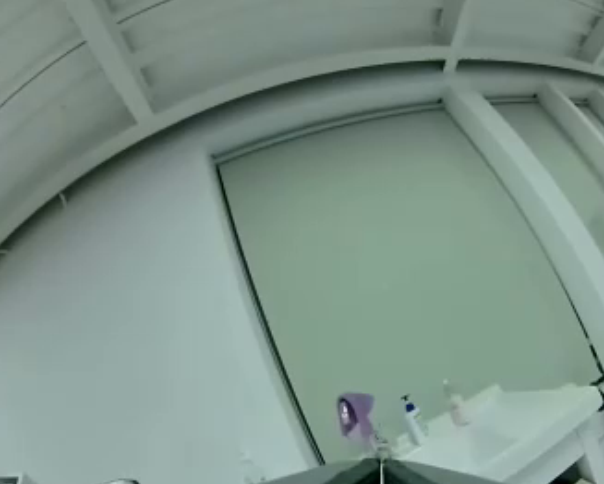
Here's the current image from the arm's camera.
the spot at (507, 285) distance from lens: 1.160 m
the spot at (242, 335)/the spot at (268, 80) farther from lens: the spot at (268, 80)
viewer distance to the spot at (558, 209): 1.152 m
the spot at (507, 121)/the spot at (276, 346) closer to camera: the spot at (276, 346)
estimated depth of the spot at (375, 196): 1.506 m
